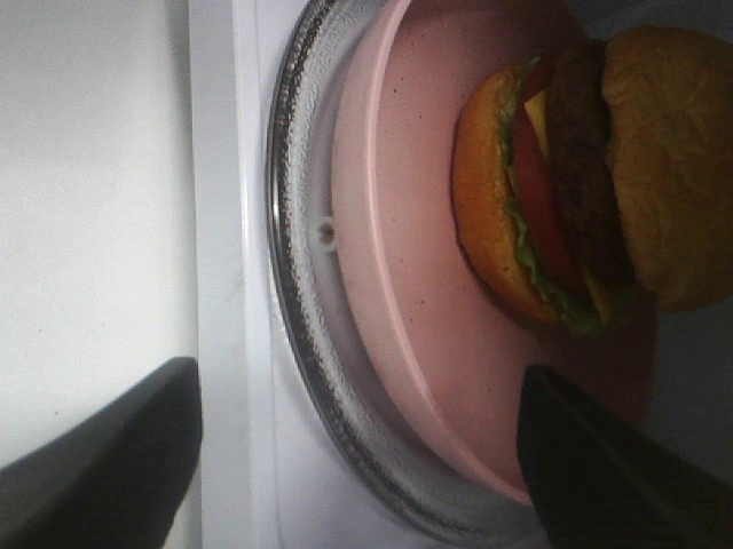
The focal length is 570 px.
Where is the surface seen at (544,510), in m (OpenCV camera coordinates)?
(0.034, 0.049, 0.109)

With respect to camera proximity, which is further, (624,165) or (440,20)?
(440,20)

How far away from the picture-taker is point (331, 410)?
16.7 cm

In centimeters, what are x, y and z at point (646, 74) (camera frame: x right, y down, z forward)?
(8.6, -5.5, 17.9)

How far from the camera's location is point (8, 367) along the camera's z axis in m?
0.151

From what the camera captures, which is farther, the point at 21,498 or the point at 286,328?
the point at 286,328

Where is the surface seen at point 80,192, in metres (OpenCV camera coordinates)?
(-0.085, -0.018, 0.172)

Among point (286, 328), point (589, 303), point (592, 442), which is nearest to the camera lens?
point (592, 442)

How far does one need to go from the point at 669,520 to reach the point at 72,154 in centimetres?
17.3

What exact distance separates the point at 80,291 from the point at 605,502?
14.5cm

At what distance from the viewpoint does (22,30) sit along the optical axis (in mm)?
170

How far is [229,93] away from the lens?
17.0 centimetres

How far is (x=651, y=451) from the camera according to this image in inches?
3.43

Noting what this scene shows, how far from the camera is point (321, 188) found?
0.573 feet

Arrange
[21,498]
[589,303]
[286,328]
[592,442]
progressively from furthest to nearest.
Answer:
1. [589,303]
2. [286,328]
3. [592,442]
4. [21,498]

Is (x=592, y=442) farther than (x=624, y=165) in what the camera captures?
No

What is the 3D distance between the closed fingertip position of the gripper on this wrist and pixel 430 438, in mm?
50

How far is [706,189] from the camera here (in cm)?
17.1

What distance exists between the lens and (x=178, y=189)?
194 millimetres

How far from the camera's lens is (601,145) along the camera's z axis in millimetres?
181

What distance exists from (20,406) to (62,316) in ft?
0.084

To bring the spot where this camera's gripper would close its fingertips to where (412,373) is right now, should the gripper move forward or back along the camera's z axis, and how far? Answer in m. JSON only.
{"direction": "forward", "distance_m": 0.031}

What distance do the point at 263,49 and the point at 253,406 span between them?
10.6 centimetres

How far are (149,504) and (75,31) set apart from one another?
15.2 cm

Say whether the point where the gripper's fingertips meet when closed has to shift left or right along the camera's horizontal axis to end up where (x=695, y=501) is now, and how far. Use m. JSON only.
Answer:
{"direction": "right", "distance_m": 0.041}

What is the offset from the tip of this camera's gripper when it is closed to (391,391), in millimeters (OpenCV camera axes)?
(7, 8, 43)

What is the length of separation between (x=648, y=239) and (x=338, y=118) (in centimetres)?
10.3
